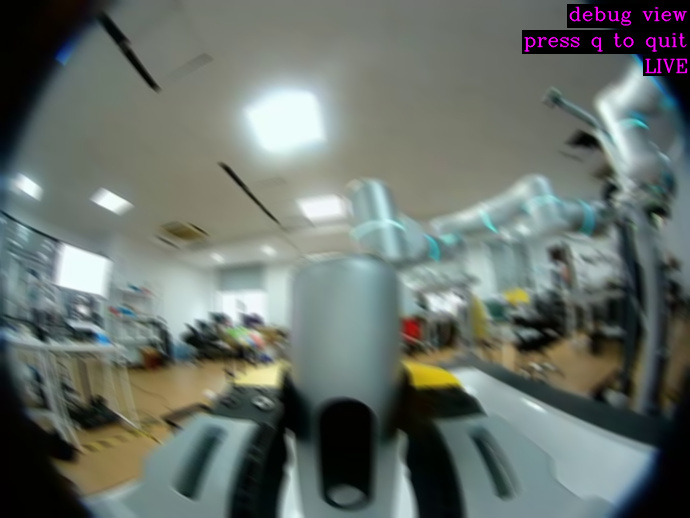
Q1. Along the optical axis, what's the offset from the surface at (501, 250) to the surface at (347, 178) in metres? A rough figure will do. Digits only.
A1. -1.7

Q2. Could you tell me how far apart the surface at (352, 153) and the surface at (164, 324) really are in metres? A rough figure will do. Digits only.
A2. 4.9

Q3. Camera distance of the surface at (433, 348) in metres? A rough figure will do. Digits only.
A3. 4.1

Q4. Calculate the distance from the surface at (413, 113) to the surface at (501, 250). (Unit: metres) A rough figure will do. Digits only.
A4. 4.2

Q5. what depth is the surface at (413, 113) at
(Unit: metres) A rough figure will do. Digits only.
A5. 1.7

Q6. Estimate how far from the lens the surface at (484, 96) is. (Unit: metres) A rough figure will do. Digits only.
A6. 1.4

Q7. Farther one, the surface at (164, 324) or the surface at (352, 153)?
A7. surface at (164, 324)

